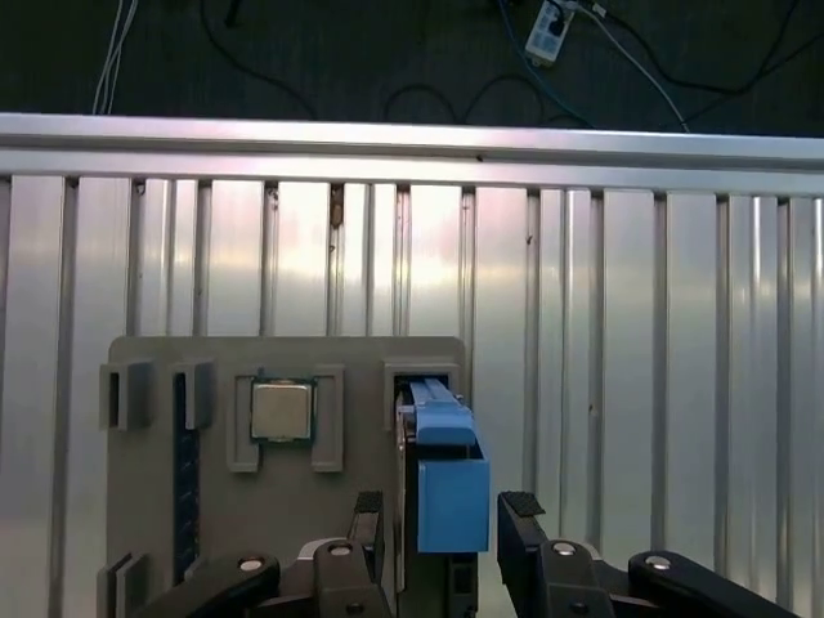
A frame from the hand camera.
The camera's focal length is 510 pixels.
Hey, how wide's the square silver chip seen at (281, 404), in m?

around 0.033 m

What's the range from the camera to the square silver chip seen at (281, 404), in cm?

around 28.3 cm

